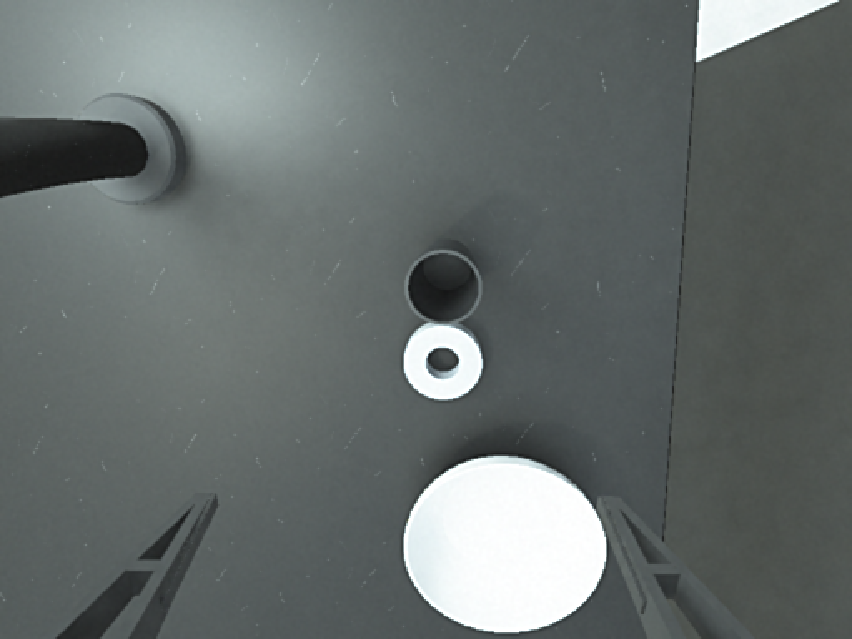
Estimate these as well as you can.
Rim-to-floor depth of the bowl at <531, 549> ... 4.8 centimetres
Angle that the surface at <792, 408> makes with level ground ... 90 degrees
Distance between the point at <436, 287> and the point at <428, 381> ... 8.7 centimetres
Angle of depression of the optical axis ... 73 degrees
